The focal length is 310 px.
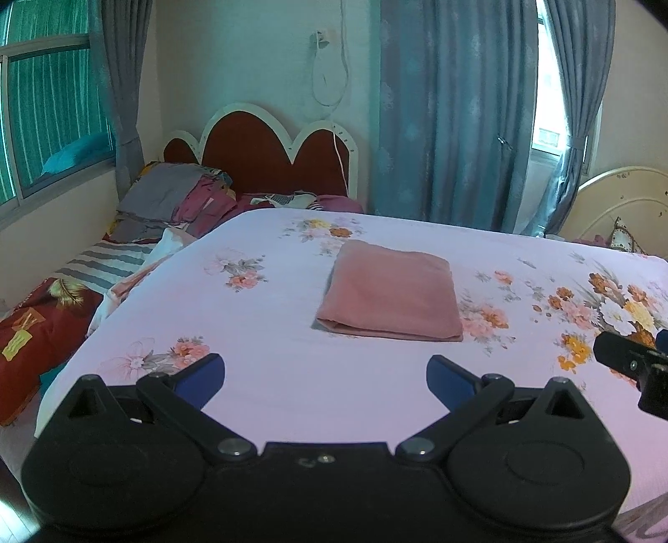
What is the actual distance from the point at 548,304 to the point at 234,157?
1.831 m

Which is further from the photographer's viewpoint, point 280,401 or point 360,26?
point 360,26

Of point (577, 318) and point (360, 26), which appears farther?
point (360, 26)

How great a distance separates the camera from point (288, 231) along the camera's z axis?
2.835 feet

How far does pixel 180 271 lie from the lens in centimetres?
67.7

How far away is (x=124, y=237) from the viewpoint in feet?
5.102

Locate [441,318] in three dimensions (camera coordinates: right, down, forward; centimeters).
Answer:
(20.4, 6.3, 52.3)

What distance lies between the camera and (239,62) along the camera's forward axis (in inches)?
59.82

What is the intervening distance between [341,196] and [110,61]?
1.744m

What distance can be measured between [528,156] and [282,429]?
1.648 metres

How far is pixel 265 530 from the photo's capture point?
38mm

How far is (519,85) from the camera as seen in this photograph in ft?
3.610

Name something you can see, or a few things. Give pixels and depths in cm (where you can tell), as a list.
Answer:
- cream headboard [618,205]
- pink garment [390,290]: 56.6 cm
- red heart-shaped headboard [267,155]: 173.7 cm
- floral bedsheet [272,334]: 51.3 cm

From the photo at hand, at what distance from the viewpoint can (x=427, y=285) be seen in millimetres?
581

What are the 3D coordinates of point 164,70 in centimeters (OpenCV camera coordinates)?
(-115.7, -152.4, 162.7)

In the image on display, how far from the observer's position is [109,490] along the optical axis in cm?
3.8

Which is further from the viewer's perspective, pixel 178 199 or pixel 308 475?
pixel 178 199

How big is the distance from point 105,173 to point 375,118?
67.52 inches
